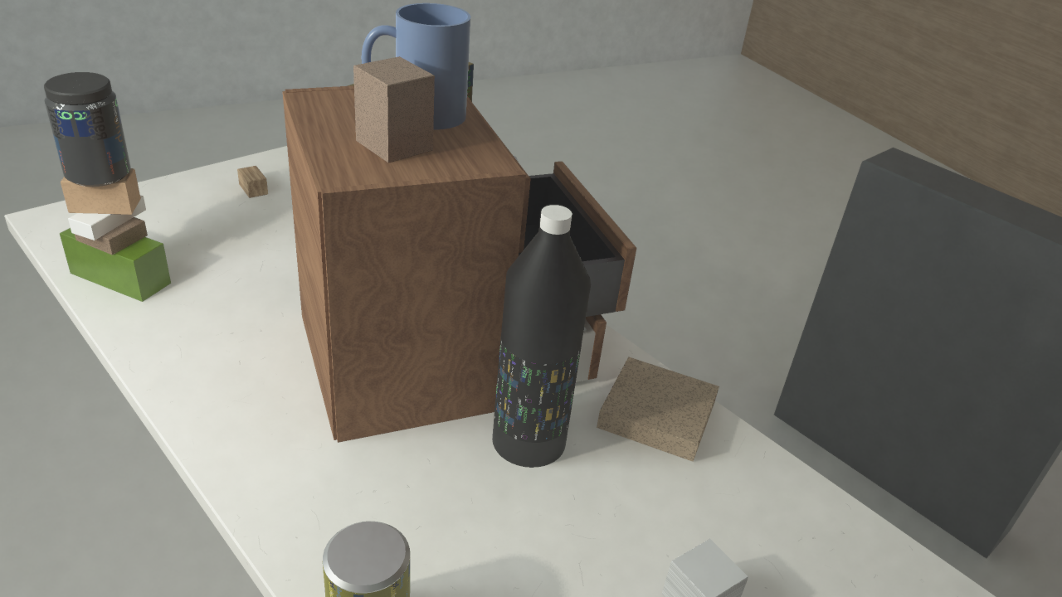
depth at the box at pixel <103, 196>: 1.092 m
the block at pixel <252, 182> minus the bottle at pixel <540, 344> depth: 0.529 m
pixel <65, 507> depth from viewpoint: 1.958 m
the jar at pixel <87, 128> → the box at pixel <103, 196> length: 0.104 m
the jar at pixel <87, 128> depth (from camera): 1.022 m
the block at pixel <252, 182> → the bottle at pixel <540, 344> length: 0.748 m
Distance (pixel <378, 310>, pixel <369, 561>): 0.272 m
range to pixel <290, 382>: 1.043 m
